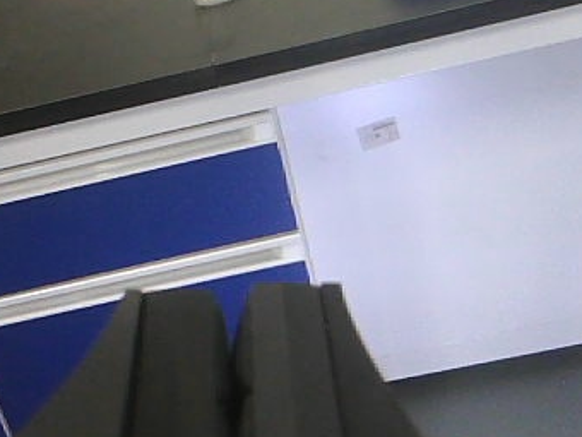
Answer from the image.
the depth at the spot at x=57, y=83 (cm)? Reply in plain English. The spot at x=57, y=83 is at a depth of 85.3 cm.
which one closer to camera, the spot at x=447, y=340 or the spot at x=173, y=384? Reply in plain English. Of the spot at x=447, y=340 and the spot at x=173, y=384, the shallower in depth is the spot at x=173, y=384.
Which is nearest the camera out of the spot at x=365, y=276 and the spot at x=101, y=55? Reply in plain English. Of the spot at x=365, y=276 and the spot at x=101, y=55, the lower depth value goes to the spot at x=101, y=55.
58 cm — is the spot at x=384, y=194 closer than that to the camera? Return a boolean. false
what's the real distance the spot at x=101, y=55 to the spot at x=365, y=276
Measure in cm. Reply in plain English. The actual distance between the spot at x=101, y=55 and the spot at x=365, y=276 is close to 62.9 cm.
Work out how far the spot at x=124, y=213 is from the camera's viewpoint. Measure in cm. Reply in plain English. The spot at x=124, y=213 has a depth from the camera of 88.8 cm.
